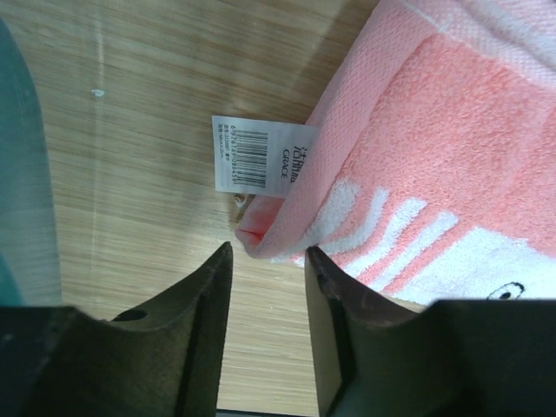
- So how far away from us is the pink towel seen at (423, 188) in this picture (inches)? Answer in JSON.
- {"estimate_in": 5.0}
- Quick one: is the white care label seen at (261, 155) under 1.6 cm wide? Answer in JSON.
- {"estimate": false}
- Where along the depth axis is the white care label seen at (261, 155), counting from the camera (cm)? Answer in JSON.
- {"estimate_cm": 12.6}
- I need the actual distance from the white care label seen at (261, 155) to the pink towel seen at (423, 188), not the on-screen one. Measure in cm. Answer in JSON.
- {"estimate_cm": 6.2}
